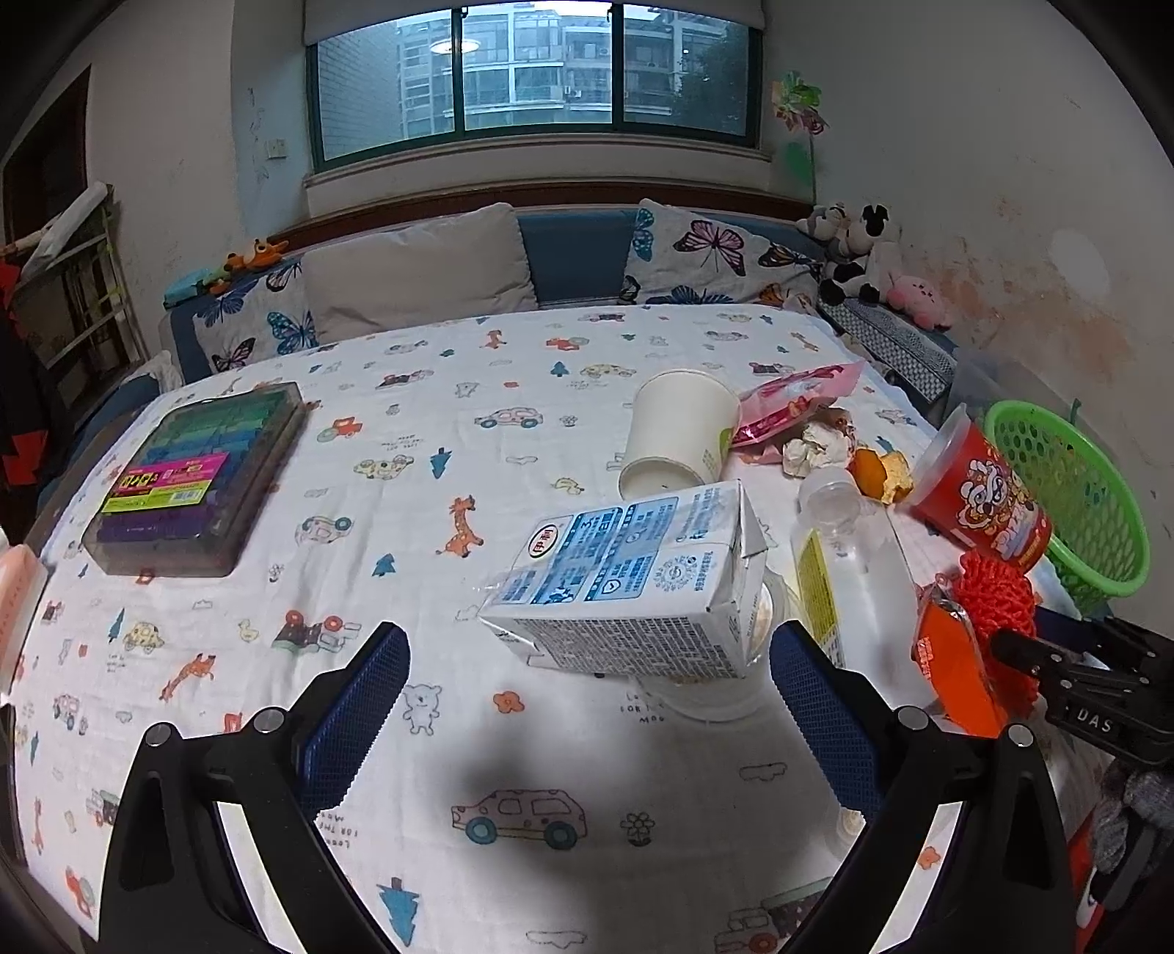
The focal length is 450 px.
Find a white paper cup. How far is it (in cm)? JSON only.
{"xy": [682, 412], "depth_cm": 26.0}
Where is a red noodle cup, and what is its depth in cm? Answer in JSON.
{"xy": [968, 492], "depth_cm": 21.5}
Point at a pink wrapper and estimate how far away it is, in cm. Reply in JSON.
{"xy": [784, 402], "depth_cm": 27.1}
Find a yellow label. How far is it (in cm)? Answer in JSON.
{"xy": [813, 571], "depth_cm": 21.3}
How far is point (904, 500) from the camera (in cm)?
26.5
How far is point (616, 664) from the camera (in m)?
0.166
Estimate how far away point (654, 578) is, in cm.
14.6
